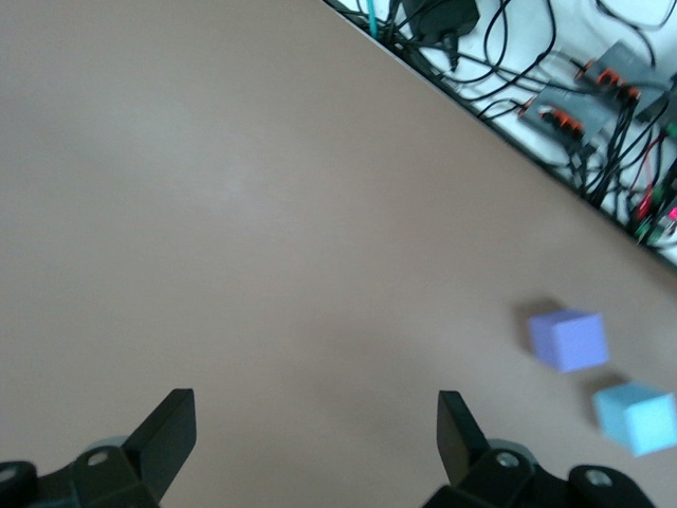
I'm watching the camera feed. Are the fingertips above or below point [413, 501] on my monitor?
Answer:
above
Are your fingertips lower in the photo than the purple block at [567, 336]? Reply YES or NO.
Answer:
YES
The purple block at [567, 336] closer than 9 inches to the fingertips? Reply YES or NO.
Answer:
NO
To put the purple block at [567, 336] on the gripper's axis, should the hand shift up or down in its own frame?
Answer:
down
